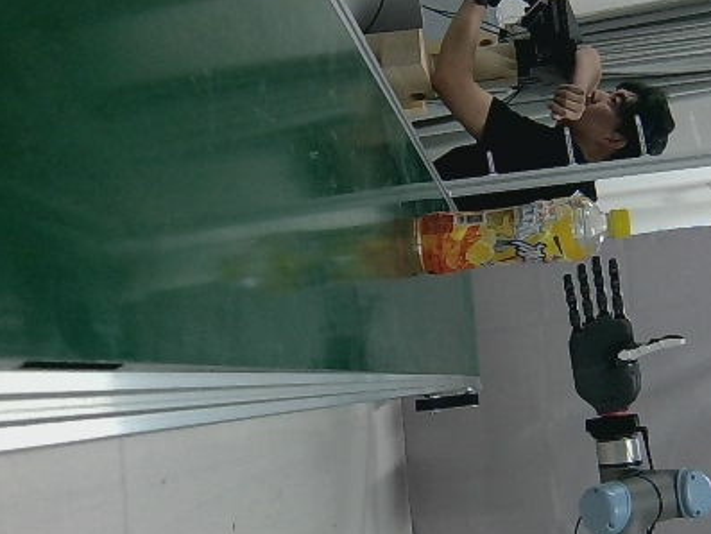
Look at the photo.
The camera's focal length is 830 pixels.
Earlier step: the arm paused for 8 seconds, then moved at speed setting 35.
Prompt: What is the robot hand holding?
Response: Nothing; it's open and empty

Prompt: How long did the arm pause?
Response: The arm paused for 8 seconds.

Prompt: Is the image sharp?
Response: It is reasonably clear but a bit soft and grainy.

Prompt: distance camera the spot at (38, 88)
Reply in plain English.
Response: The camera sees the spot at (38, 88) at a depth of 0.21 m.

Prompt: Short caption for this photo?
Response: Sideways view of a robot workspace

